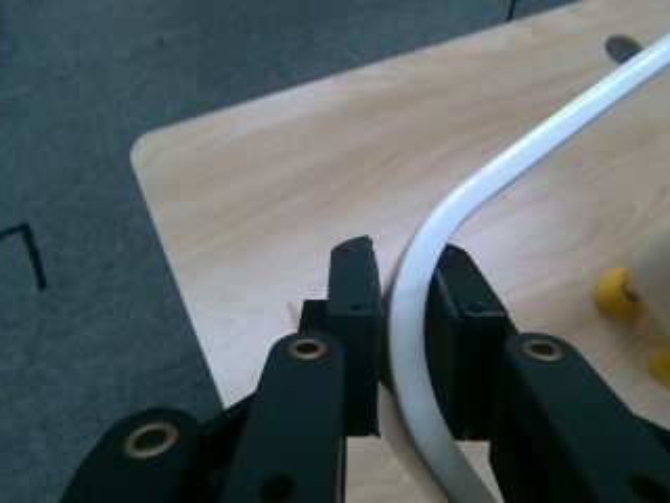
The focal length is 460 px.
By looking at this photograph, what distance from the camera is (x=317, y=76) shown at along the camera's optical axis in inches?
48.12

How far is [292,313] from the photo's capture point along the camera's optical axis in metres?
0.369

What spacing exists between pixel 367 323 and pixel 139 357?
3.150 feet

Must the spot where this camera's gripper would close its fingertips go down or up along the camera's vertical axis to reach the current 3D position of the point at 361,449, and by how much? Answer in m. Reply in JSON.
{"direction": "down", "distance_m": 0.141}

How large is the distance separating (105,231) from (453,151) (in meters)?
0.847

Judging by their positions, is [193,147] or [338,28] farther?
[338,28]

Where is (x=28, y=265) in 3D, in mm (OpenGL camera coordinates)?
(-642, -29, -978)

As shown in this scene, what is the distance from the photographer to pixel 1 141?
1077 mm

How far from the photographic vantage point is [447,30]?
4.330ft

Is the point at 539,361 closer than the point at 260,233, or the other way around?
the point at 539,361

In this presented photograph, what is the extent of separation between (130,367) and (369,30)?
107.1 cm

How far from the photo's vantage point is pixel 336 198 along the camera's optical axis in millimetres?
411

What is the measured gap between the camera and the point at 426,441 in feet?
0.253

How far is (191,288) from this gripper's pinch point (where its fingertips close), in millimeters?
290

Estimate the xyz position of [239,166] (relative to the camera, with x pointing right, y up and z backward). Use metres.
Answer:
(-0.085, 0.077, -0.415)

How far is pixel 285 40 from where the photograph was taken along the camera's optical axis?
1.259m

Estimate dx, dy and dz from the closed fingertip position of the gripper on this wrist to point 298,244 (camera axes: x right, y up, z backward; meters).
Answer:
(-0.046, 0.014, -0.279)

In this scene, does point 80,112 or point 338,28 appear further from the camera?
point 338,28

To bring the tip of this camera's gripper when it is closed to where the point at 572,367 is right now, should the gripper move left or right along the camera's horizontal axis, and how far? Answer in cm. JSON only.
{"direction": "right", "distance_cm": 2.0}

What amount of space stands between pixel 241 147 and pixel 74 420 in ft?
2.424

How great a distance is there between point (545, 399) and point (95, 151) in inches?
47.72

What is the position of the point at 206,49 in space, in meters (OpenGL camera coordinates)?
(-0.342, 0.540, -1.227)

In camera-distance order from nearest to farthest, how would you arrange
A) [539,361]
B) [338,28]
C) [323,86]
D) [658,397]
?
[539,361], [658,397], [323,86], [338,28]

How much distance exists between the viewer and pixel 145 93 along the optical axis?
45.71 inches

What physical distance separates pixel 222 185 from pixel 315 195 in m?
0.082

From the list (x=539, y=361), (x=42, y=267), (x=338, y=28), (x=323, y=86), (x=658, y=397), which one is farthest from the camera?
(x=338, y=28)

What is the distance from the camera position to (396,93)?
46.0 cm
